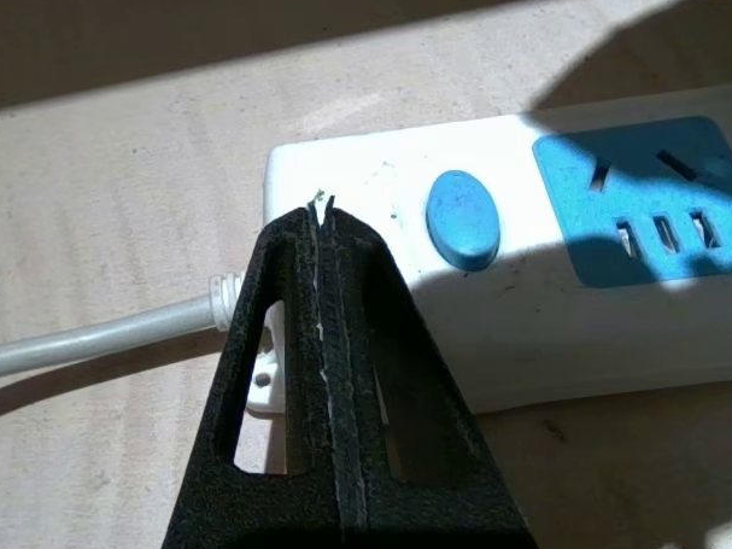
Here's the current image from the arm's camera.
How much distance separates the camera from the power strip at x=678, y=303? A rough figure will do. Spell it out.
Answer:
fourteen centimetres
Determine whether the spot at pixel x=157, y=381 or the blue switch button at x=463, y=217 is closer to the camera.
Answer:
the blue switch button at x=463, y=217
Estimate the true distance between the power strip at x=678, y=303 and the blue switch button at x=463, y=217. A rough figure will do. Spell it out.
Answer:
four centimetres
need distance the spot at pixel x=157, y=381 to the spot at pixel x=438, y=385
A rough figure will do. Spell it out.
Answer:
nine centimetres
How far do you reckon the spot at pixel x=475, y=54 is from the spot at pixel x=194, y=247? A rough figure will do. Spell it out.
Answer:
nine centimetres
